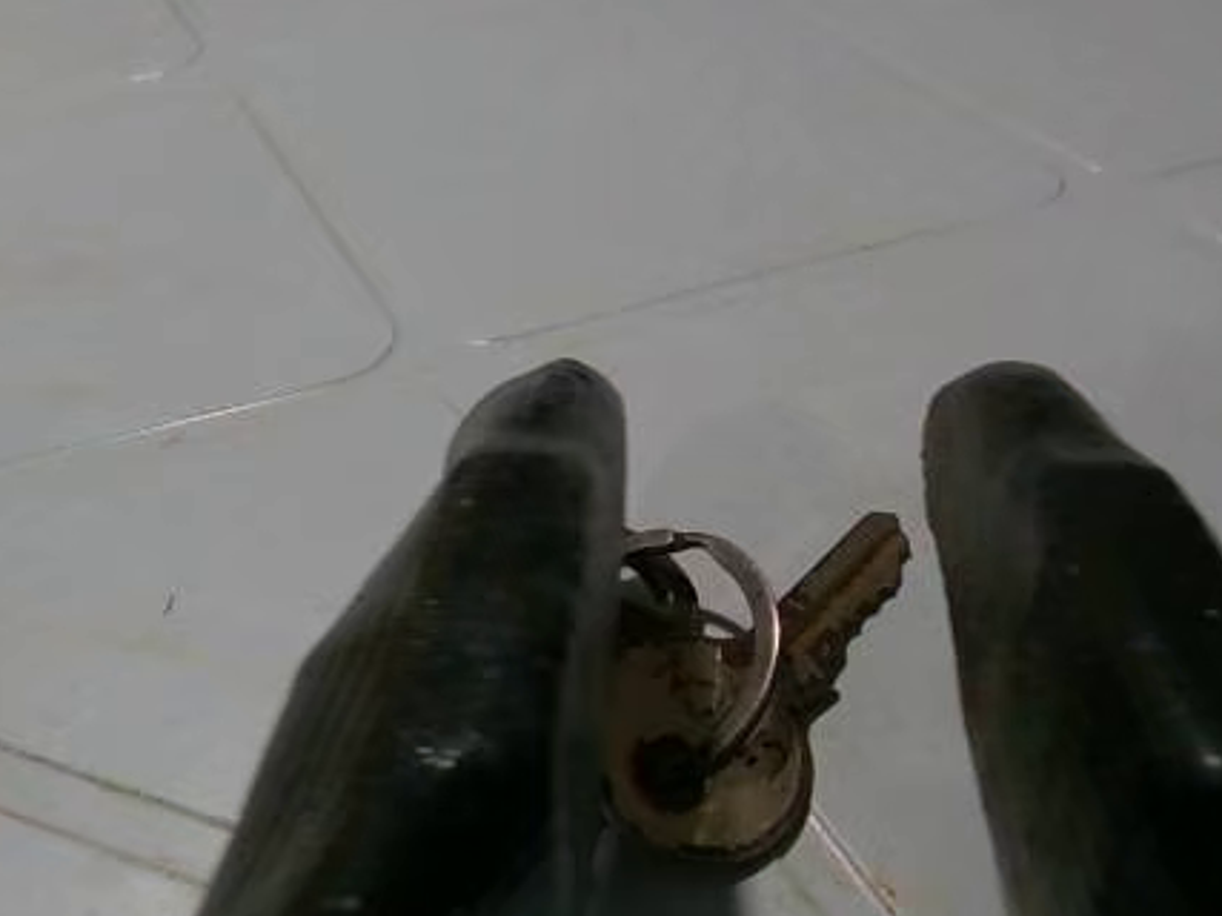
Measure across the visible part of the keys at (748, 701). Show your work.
Real size ~ 2.6 cm
Edges: (727, 872), (764, 577)
Apparent size = sqrt((764 - 727)**2 + (872 - 577)**2) = 297 px
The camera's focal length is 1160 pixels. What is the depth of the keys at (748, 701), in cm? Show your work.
Distance from the camera = focal length * real size / apparent size = 1160 * 2.6 / 297 = 10.2 cm
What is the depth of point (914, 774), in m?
0.098
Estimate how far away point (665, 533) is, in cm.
12.1
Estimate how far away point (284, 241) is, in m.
0.176
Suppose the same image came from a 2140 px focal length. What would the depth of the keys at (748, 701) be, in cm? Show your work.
Distance from the camera = focal length * real size / apparent size = 2140 * 2.6 / 297 = 18.7 cm
